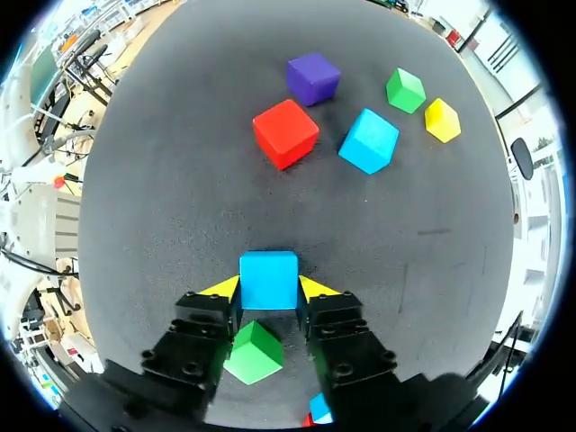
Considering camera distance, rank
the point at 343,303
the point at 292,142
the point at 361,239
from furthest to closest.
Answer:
the point at 361,239
the point at 292,142
the point at 343,303

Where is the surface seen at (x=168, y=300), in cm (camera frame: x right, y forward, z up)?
(-8.4, 12.0, -7.1)

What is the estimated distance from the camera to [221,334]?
5.9 cm

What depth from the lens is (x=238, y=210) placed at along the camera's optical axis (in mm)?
128

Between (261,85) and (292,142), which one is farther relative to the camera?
(261,85)

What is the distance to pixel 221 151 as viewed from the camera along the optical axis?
0.438ft

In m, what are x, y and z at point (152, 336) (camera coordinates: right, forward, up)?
(-0.110, 0.115, -0.114)

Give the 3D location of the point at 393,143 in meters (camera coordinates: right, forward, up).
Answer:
(0.078, 0.103, 0.044)

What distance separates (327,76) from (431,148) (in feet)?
0.41

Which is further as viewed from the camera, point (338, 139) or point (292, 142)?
point (338, 139)

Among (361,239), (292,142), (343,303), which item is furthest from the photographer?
(361,239)

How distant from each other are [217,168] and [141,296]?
127 mm

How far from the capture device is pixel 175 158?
0.438 ft

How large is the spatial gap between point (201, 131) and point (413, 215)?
0.19 m

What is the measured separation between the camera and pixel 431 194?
12.9cm

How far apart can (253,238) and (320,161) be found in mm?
72

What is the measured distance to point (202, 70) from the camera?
14.5 cm

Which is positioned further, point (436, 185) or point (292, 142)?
point (436, 185)

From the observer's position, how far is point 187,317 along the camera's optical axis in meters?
0.06

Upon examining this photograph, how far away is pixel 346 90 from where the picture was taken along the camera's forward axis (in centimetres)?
14.1

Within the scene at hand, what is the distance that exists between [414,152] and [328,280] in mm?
136

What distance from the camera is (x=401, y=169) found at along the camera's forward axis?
0.13 meters

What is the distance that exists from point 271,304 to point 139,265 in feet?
0.38
